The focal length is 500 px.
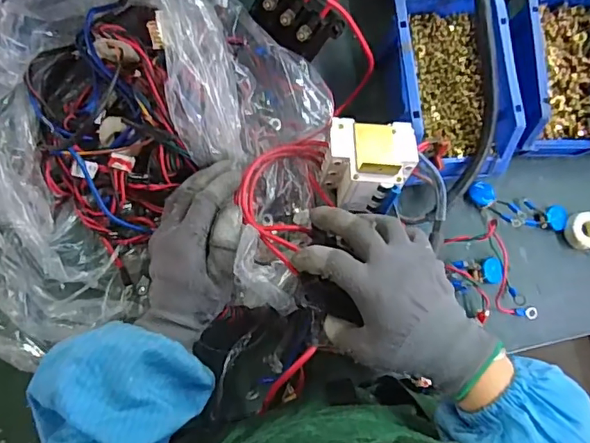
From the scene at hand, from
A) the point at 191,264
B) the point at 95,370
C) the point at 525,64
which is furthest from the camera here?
the point at 525,64

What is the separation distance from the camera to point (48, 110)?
1.529 ft

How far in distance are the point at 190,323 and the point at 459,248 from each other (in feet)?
0.991

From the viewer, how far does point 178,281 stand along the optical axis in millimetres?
408

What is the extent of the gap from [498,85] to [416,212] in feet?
0.478

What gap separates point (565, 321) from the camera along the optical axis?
0.579 meters

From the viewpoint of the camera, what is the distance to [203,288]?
403 mm

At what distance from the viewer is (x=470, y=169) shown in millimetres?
513

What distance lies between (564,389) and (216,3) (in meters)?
0.457

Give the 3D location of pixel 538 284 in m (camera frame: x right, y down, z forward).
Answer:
(0.266, 0.069, 0.570)

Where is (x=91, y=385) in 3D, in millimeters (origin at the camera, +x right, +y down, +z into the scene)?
(-151, 121, 364)

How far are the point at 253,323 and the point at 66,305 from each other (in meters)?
0.176

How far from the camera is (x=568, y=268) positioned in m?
0.580

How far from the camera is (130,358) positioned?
36.6 cm

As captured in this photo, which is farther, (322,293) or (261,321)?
(261,321)

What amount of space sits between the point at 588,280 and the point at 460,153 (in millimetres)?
222

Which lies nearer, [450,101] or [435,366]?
[435,366]

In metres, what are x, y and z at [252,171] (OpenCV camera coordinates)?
(-0.040, -0.046, 0.453)

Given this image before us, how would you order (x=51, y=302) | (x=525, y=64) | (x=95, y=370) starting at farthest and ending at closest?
(x=525, y=64) → (x=51, y=302) → (x=95, y=370)

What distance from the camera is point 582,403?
0.374 meters

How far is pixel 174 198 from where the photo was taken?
442 millimetres

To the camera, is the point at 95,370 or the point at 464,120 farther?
the point at 464,120

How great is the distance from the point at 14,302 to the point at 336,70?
1.315ft
